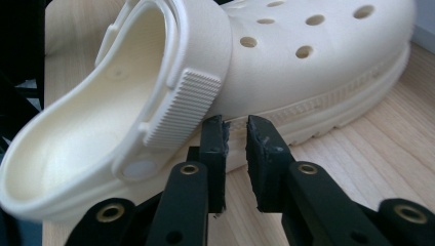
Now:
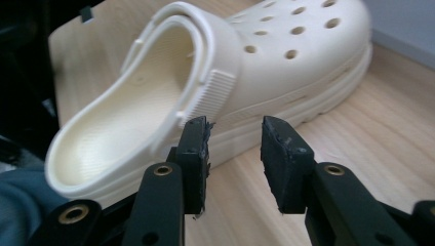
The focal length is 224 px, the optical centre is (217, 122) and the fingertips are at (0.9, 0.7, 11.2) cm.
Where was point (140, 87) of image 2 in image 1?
[119, 82]
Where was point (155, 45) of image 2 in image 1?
[131, 33]
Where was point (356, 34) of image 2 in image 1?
[393, 28]
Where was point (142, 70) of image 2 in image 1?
[119, 62]
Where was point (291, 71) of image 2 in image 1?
[302, 74]
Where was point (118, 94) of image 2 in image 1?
[93, 89]
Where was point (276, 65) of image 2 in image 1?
[281, 65]
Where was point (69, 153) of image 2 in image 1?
[30, 158]
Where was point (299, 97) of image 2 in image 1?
[309, 108]
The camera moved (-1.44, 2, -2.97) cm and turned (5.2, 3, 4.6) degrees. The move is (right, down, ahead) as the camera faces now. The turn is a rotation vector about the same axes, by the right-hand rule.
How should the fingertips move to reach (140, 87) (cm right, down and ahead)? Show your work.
In image 1: (119, 82)
Lens distortion: small
With the camera's turn undone = (119, 82) rotated by (-5.2, -3, -4.6) degrees = (104, 110)
Shift in x = 104 - 140 = -36 px
Pixels from centre = 104 - 217 = -113 px
Depth = (focal length * move right - pixels from centre * move ahead) / shift = (224 * (-1.44) - (-113) * (-2.97)) / (-36) = (-322.56 - 335.61) / (-36) = -658.17 / (-36) = 18.3 cm
Right of the camera = (x - centre x) * depth / focal length = (140 - 217) * 18.3 / 224 = -6.3 cm
Down from the camera = (y - centre y) * depth / focal length = (87 - 122) * 18.3 / 224 = -2.9 cm
Offset = (right, down, depth) - fingertips = (-6.3, -2.9, 18.3) - (0.9, 0.7, 11.2) = (-7.2, -3.6, 7.1) cm
Would the fingertips close on that exact spot? no
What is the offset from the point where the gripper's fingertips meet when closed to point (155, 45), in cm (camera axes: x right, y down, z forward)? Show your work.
In image 1: (131, 33)
Lens distortion: small
With the camera's turn undone = (131, 33) rotated by (-5.2, -3, -4.6) degrees = (114, 62)
Shift in x = 114 - 155 = -41 px
Pixels from centre = 114 - 217 = -103 px
Depth = (focal length * move right - pixels from centre * move ahead) / shift = (224 * (-1.44) - (-103) * (-2.97)) / (-41) = (-322.56 - 305.91) / (-41) = -628.47 / (-41) = 15.3 cm
Right of the camera = (x - centre x) * depth / focal length = (155 - 217) * 15.3 / 224 = -4.2 cm
Down from the camera = (y - centre y) * depth / focal length = (45 - 122) * 15.3 / 224 = -5.3 cm
Offset = (right, down, depth) - fingertips = (-4.2, -5.3, 15.3) - (0.9, 0.7, 11.2) = (-5.1, -6.0, 4.1) cm
Would the fingertips close on that exact spot? no
